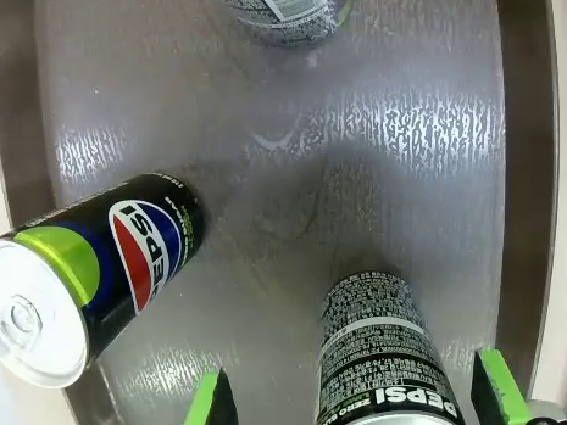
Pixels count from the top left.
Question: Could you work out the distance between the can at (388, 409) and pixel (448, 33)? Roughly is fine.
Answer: Roughly 17 centimeters.

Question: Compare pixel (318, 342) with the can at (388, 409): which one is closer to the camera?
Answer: The can at (388, 409) is closer.

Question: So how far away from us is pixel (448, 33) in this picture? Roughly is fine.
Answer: Close to 19 centimeters.

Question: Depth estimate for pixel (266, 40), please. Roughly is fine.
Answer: Pixel (266, 40) sits about 19 centimeters away.

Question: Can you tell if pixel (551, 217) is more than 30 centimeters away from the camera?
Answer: no

